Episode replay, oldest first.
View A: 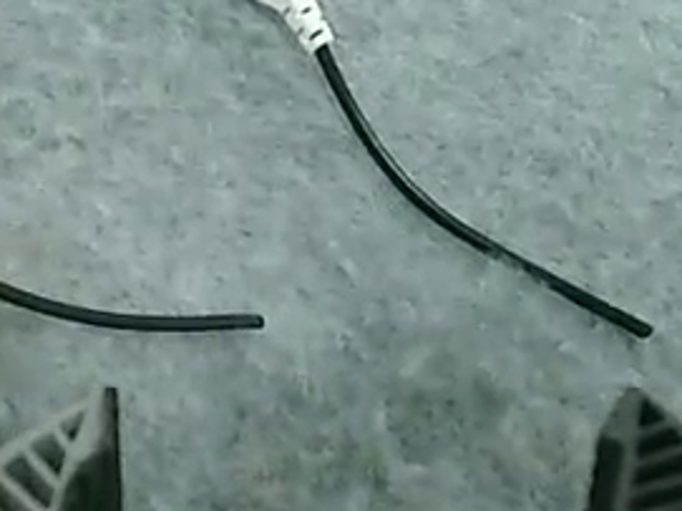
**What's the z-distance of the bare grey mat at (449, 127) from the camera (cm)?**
The camera is separated from the bare grey mat at (449, 127) by 34.5 centimetres.

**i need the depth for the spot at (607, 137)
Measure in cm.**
Measured from the camera, the spot at (607, 137) is 38.8 centimetres away.

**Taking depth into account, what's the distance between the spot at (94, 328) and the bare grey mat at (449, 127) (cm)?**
Between the spot at (94, 328) and the bare grey mat at (449, 127), the distance is 14.7 centimetres.

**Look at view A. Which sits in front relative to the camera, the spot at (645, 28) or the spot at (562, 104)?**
In the depth comparison of the spot at (645, 28) and the spot at (562, 104), the closer one is the spot at (562, 104).

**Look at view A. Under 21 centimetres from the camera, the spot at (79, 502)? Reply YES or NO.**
YES

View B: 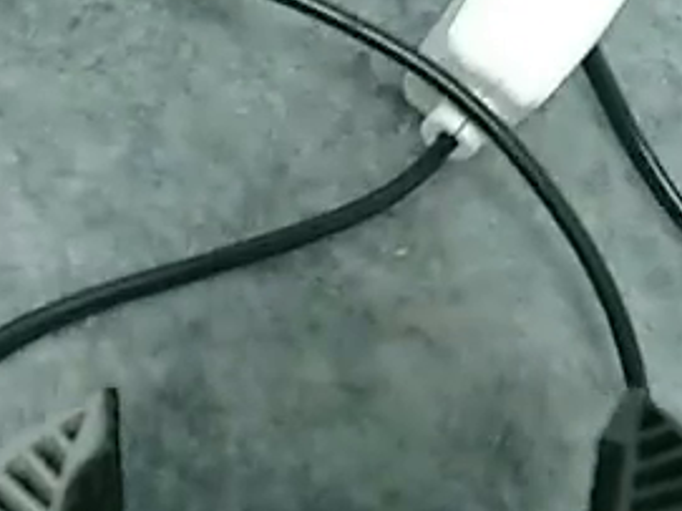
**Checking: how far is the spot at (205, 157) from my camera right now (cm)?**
The spot at (205, 157) appears at a camera distance of 19.0 centimetres.

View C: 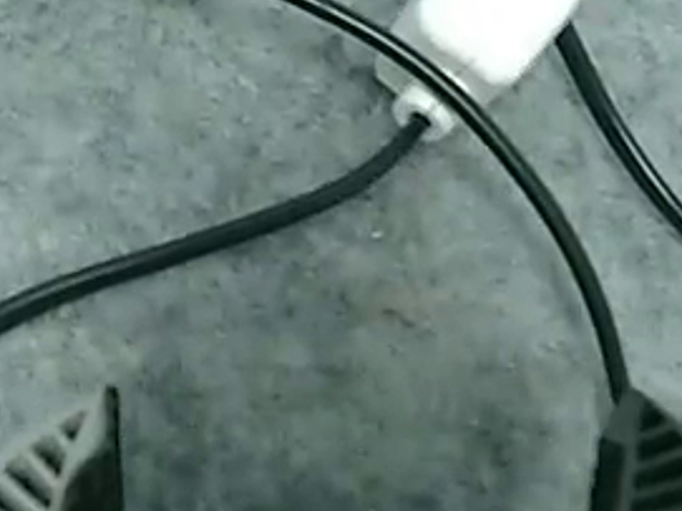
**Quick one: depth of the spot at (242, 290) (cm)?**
The camera sees the spot at (242, 290) at a depth of 18.1 centimetres.

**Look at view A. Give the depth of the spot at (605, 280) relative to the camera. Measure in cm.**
The scene depth at the spot at (605, 280) is 34.4 centimetres.

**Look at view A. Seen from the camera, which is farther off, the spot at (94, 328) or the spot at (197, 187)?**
Depth comparison of the spot at (94, 328) and the spot at (197, 187): the farther is the spot at (197, 187).

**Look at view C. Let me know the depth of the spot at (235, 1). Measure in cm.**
Relative to the camera, the spot at (235, 1) sits at a depth of 20.6 centimetres.

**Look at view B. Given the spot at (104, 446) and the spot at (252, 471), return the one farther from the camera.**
Checking the spot at (104, 446) against the spot at (252, 471), the farther from the camera turns out to be the spot at (252, 471).

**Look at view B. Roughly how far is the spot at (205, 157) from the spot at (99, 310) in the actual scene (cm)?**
Between the spot at (205, 157) and the spot at (99, 310), the distance is 3.5 centimetres.

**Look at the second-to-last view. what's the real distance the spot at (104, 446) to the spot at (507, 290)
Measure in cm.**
The straight-line distance between the spot at (104, 446) and the spot at (507, 290) is 10.6 centimetres.

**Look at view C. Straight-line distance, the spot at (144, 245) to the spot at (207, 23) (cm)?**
The estimated distance from the spot at (207, 23) to the spot at (144, 245) is 4.7 centimetres.

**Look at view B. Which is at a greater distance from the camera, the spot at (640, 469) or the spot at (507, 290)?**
Of the pair the spot at (640, 469) and the spot at (507, 290), the one farther out is the spot at (507, 290).

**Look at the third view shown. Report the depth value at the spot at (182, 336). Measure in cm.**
The camera is separated from the spot at (182, 336) by 17.4 centimetres.

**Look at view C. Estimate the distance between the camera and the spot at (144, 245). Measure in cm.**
In camera coordinates, the spot at (144, 245) has a depth of 17.8 centimetres.

